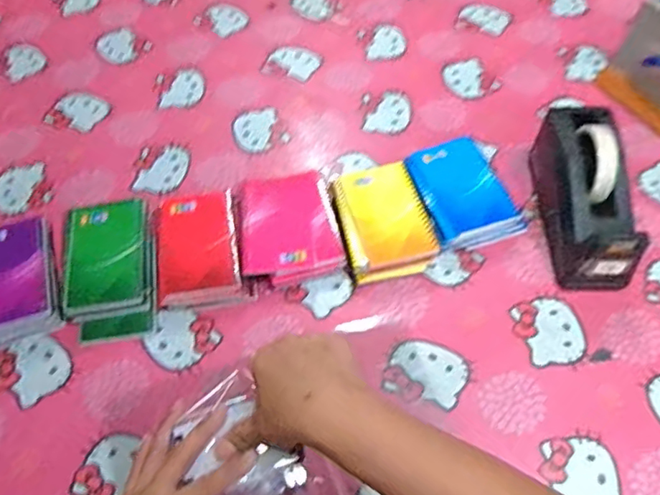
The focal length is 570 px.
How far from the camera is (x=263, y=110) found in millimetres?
809

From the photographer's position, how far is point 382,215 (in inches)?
26.83

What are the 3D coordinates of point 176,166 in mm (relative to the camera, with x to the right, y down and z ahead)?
(-202, -107, 751)

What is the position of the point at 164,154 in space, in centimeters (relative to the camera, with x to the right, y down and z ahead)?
(-22.2, -12.5, 76.3)

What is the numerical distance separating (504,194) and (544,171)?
2.47 inches

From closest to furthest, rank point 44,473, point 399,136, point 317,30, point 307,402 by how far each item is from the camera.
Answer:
1. point 307,402
2. point 44,473
3. point 399,136
4. point 317,30

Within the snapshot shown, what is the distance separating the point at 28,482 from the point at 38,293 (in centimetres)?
19.0

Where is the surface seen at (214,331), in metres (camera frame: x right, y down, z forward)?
(-0.128, 0.093, 0.629)

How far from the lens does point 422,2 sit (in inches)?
37.42

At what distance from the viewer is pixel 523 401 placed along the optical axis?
58.5 cm

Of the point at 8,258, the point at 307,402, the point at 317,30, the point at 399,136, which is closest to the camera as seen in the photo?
the point at 307,402

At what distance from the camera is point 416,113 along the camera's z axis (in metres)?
0.805

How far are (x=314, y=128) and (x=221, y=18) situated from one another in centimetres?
29.3

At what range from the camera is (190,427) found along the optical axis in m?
0.443

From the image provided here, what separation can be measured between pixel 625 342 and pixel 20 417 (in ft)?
2.115

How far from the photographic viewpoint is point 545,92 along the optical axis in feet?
2.714

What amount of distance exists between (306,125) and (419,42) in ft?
0.826

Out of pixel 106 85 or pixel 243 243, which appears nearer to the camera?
pixel 243 243

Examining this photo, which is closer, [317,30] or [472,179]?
[472,179]

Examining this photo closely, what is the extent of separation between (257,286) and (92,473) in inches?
9.75

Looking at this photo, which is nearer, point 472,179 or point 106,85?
point 472,179

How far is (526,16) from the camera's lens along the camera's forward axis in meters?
0.929

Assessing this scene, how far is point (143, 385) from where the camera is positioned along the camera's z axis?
0.596 metres
